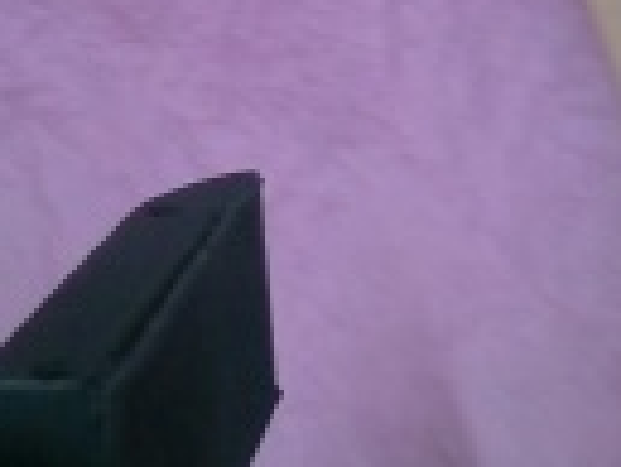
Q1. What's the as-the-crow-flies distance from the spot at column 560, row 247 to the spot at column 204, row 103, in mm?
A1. 61 mm

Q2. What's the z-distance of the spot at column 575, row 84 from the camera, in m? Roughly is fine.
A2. 0.16 m

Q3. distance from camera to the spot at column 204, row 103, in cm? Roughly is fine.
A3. 17 cm

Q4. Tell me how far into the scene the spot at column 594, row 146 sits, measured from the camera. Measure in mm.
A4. 154 mm

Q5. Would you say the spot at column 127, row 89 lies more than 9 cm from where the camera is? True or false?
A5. true

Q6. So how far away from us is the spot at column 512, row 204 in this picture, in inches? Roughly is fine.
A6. 6 in

